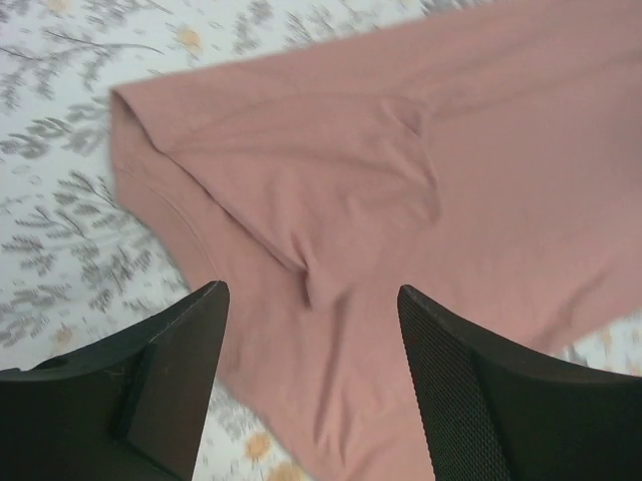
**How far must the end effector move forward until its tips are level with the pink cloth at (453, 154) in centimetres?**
21.7

